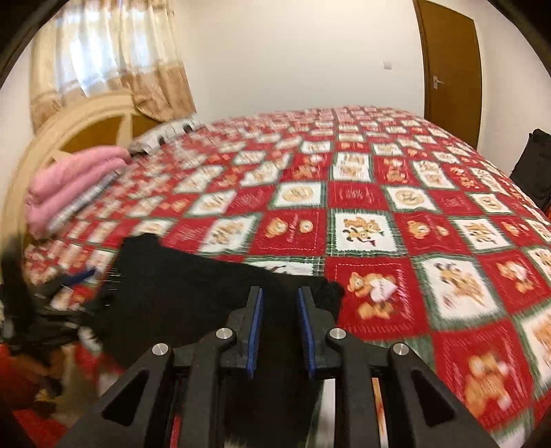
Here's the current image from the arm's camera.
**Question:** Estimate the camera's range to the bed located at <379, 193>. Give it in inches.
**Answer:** It's roughly 12.7in from the lens.

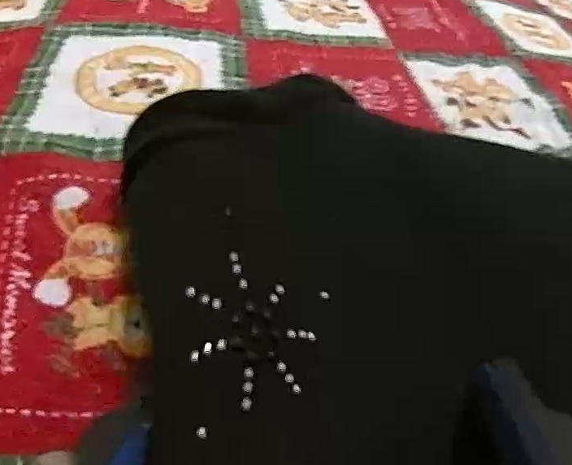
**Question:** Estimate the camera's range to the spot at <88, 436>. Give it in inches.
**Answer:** It's roughly 3.2in from the lens.

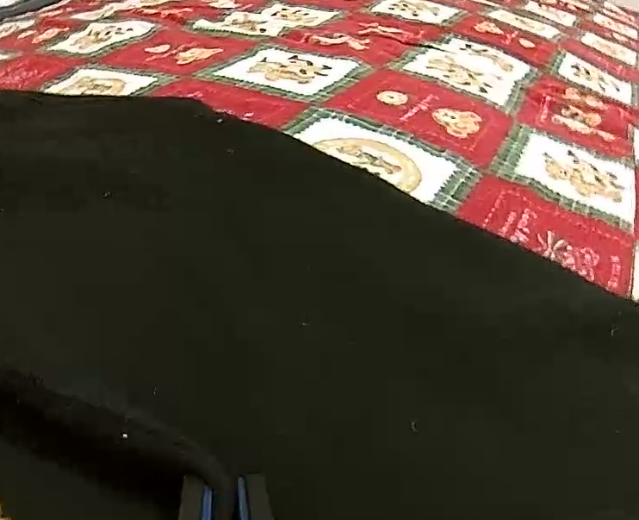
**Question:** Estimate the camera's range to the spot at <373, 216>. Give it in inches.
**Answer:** It's roughly 7.2in from the lens.

